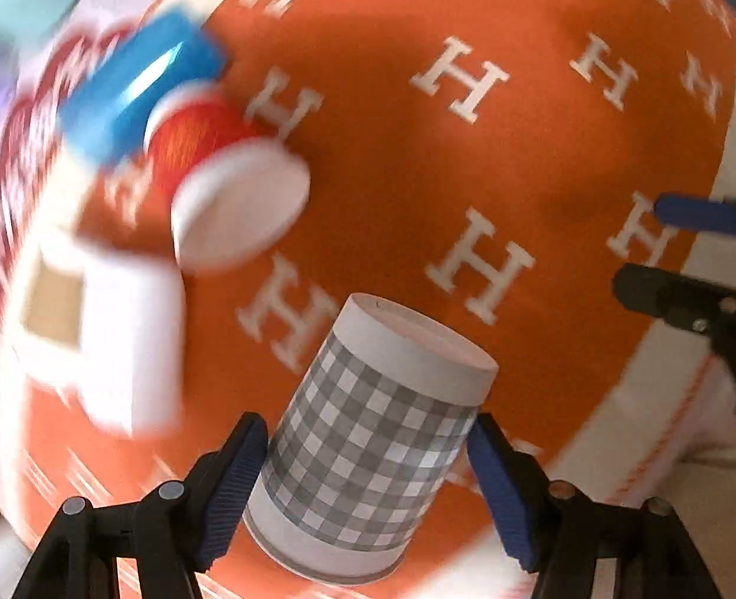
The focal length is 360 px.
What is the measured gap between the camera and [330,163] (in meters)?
0.184

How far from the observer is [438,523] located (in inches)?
7.73

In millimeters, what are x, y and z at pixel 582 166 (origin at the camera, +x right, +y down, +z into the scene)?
(123, -78, 173)

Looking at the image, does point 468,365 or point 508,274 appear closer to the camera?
point 468,365

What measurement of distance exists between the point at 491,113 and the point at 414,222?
79 millimetres

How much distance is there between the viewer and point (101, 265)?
0.521 feet

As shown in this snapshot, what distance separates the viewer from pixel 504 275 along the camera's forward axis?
182 mm

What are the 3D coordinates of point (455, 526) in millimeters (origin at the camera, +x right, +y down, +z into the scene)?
(57, 145, 196)

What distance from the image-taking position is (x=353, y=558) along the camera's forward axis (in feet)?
0.313

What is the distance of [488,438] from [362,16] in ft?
0.761

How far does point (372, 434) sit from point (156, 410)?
137 millimetres

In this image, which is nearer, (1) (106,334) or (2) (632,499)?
(1) (106,334)

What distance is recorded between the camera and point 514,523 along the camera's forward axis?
71mm

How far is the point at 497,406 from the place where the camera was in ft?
0.616

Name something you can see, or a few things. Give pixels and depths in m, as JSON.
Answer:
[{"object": "orange cloth", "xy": [496, 143], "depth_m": 0.176}, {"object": "checked cup", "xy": [371, 450], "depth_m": 0.093}]

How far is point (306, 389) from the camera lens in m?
0.111

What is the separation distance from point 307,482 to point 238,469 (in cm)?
2.1
